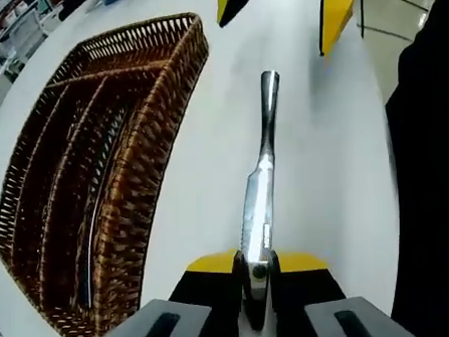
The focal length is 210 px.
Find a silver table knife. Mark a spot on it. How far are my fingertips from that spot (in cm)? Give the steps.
Where the fingertips would meet: pixel (243, 243), depth ≈ 12.4 cm
Silver table knife: pixel (258, 205), depth ≈ 14.3 cm
Ahead = object depth - fingertip depth = 14.3 - 12.4 = 1.9 cm
Right of the fingertips ≈ 1.0 cm
Down from the fingertips ≈ -2.0 cm
Total distance = sqrt(ahead^2 + right^2 + down^2) = sqrt(1.9^2 + 1.0^2 + (-2.0)^2) = 2.9 cm
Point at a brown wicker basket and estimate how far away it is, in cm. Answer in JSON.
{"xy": [88, 162], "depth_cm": 16.9}
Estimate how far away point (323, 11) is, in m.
0.104
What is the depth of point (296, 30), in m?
0.242
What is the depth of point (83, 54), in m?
0.248
